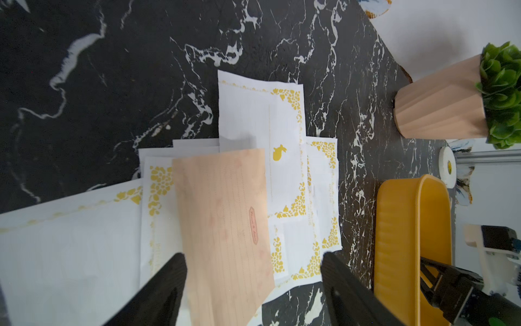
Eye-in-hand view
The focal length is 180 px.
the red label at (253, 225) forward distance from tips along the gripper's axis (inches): 2.7
